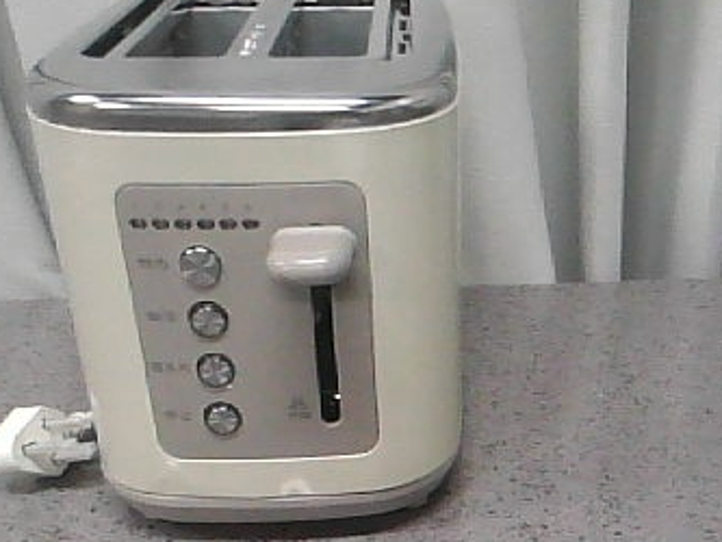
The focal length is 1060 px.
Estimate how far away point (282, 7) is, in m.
0.48
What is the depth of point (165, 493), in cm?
42.0
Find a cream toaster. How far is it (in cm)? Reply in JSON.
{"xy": [248, 144], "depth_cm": 34.9}
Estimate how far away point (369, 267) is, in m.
0.38
